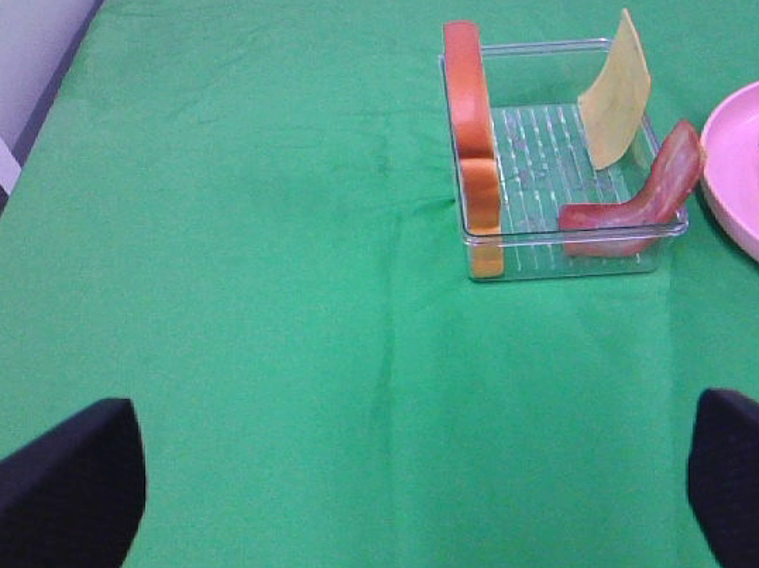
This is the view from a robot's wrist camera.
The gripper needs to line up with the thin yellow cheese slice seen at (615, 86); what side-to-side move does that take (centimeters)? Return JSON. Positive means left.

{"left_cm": -14.8}

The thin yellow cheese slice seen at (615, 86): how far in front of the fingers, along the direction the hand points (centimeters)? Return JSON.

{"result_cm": 40.1}

